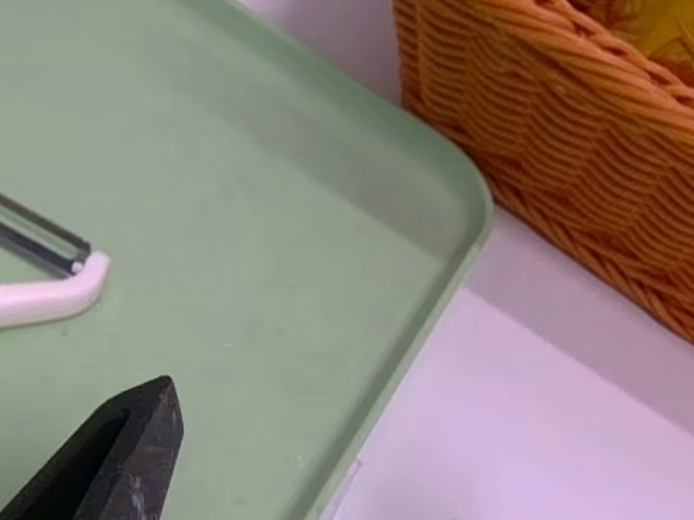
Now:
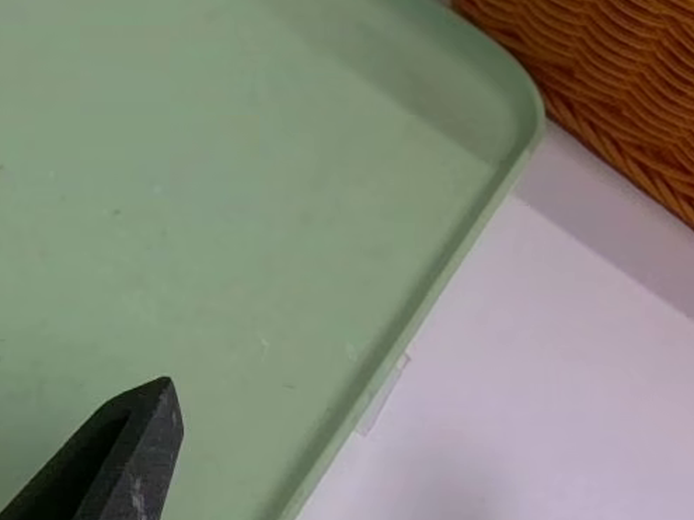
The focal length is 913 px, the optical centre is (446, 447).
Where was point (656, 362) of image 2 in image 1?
[610, 451]
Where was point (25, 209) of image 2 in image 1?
out of view
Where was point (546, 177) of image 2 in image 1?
[497, 266]
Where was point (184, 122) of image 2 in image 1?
[133, 235]
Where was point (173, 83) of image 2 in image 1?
[122, 196]
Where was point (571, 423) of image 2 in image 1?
out of view
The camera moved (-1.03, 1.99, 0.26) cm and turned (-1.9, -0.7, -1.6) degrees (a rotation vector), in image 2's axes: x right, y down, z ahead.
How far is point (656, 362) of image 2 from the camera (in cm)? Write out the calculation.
Match in image 1: (610, 451)
Lens distortion: small
With the camera's turn undone = (610, 451) rotated by (1.9, 0.7, 1.6) degrees = (622, 425)
Parallax in y = 425 - 362 = 63 px
Pixels from centre = 425 - 447 = -22 px
Depth = (focal length * move down - pixels from centre * move ahead) / parallax = (913 * 1.99 - (-22) * 0.26) / 63 = (1816.87 - (-5.72)) / 63 = 1822.59 / 63 = 28.9 cm
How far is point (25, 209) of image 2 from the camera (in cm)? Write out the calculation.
Match in image 1: out of view, so can't triangulate
Depth ≈ 22.1 cm
